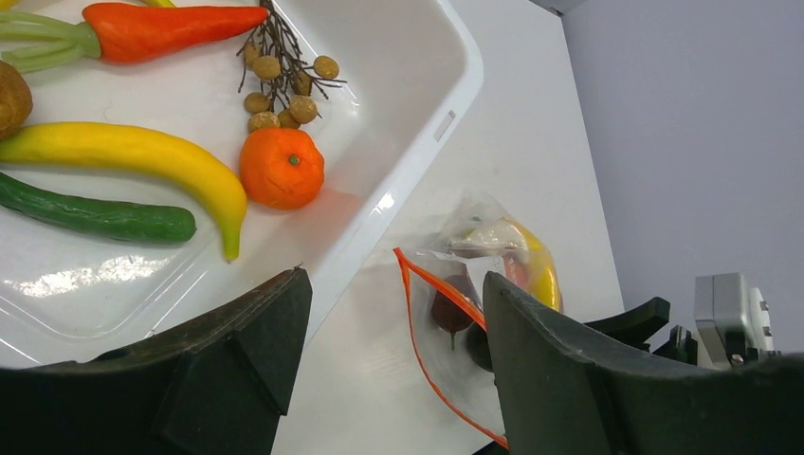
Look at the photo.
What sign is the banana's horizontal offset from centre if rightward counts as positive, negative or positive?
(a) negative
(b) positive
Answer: (a) negative
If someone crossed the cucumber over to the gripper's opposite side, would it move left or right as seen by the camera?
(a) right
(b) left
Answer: (a) right
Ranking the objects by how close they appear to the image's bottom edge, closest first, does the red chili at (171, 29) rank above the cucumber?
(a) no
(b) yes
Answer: (a) no
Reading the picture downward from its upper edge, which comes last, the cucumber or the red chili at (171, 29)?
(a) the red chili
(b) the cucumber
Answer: (b) the cucumber
